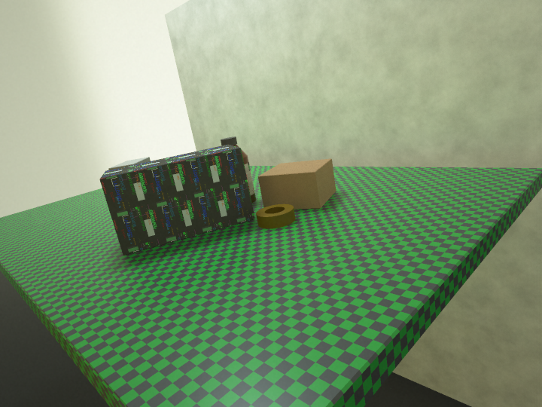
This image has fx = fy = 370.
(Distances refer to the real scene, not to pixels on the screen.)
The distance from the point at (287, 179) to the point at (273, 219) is 9.2 centimetres.
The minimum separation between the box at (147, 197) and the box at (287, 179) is 2.8 centimetres.
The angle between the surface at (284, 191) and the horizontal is 90 degrees.
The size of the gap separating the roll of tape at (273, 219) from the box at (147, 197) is 1.7 centimetres.
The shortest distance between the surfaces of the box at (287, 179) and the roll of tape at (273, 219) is 2.6 centimetres.
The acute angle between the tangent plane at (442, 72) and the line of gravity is 0 degrees.
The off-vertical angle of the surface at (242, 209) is 0 degrees.
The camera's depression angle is 16 degrees.
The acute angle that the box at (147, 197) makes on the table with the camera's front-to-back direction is 74 degrees.
